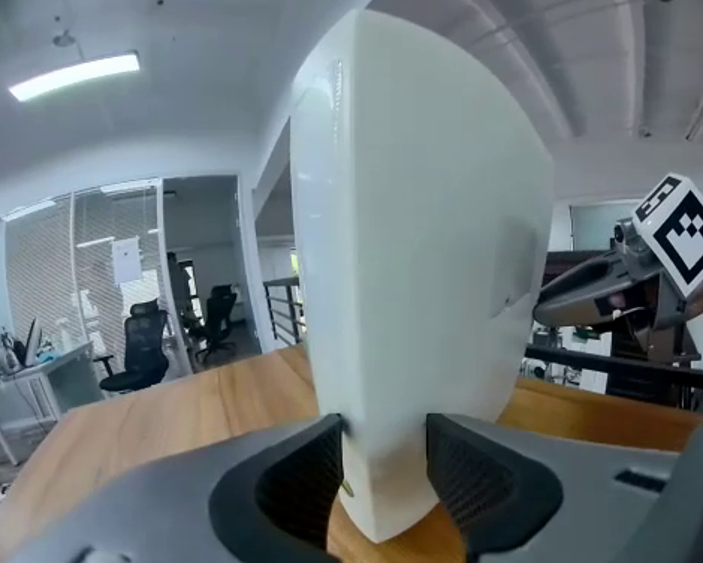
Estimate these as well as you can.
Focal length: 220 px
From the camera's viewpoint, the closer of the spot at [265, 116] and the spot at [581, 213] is the spot at [265, 116].
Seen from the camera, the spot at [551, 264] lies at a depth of 0.37 m.
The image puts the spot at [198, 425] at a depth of 0.34 m.
